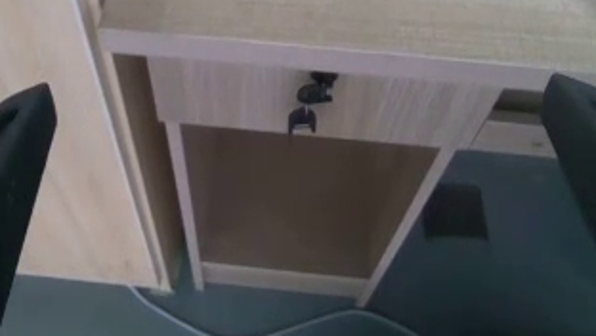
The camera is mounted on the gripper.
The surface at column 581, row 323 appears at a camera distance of 1134 mm.
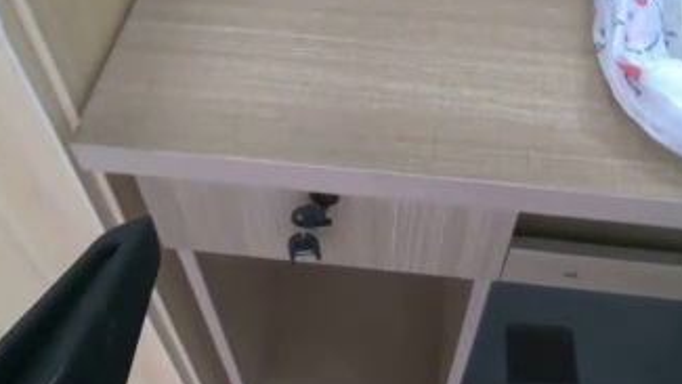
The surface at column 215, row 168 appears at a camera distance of 481 mm.
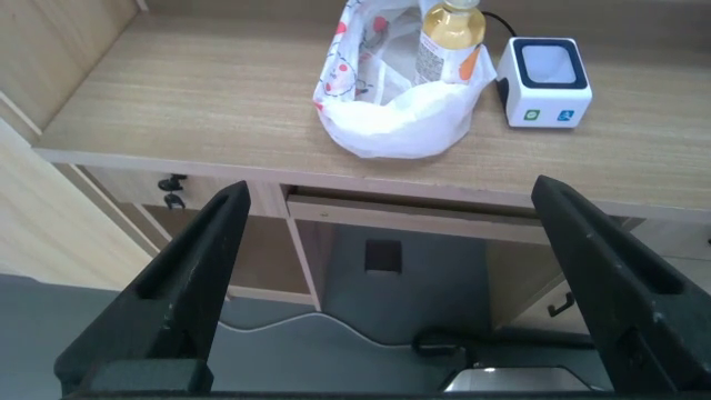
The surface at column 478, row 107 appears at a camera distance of 520 mm.
